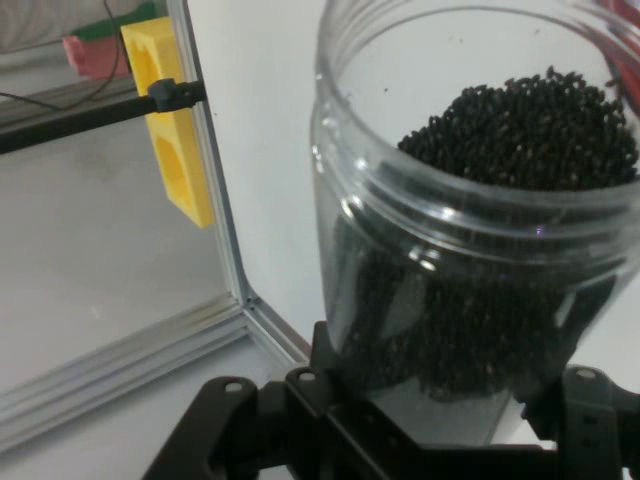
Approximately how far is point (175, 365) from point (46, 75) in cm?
152.4

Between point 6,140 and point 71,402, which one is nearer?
point 6,140

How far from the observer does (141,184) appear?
4.668ft

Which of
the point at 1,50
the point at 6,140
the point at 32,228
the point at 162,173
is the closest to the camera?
the point at 6,140

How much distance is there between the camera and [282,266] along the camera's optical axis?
26.91 inches

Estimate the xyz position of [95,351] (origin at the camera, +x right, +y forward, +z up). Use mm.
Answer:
(-337, 914, -168)

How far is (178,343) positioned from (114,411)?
134 mm

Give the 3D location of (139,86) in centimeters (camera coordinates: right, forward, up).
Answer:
(-27.2, 91.8, 23.1)

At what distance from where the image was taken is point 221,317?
992 millimetres

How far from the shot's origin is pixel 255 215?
0.694 meters

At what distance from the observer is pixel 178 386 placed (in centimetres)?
92.9

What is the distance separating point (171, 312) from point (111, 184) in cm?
48.4

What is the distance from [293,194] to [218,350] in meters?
0.492

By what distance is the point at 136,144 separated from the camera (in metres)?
1.569

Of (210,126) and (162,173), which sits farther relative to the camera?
(162,173)

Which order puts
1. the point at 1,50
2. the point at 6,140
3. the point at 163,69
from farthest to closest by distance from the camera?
the point at 1,50 → the point at 163,69 → the point at 6,140

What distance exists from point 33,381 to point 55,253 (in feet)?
1.346

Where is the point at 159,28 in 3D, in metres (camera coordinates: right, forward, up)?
(-0.218, 0.829, 0.287)

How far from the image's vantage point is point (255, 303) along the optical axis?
0.994m

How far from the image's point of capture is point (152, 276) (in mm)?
1166

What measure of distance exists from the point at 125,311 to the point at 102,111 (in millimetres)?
501

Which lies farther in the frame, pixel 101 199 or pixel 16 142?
pixel 101 199

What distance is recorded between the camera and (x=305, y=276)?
63.8 cm
